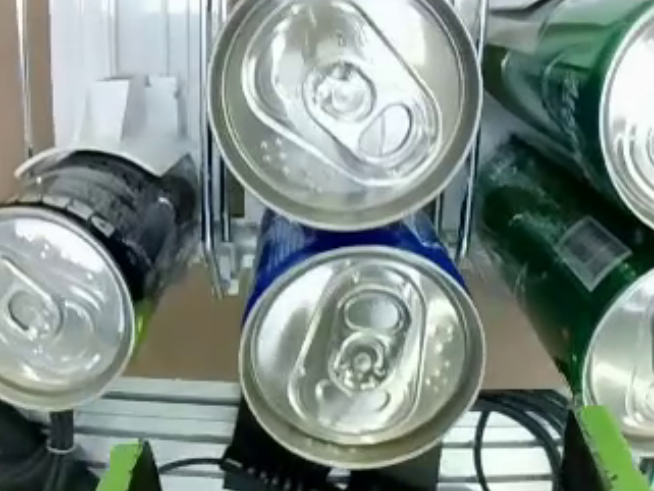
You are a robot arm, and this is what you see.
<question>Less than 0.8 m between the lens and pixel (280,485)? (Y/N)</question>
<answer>Y</answer>
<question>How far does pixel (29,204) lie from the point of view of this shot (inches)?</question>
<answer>about 6.3 in</answer>
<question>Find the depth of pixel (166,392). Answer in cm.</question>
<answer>about 47.5 cm</answer>
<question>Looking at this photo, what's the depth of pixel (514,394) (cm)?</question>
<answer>about 47.2 cm</answer>
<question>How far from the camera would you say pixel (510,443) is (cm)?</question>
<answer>about 49.6 cm</answer>
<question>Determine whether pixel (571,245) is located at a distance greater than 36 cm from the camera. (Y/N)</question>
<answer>N</answer>
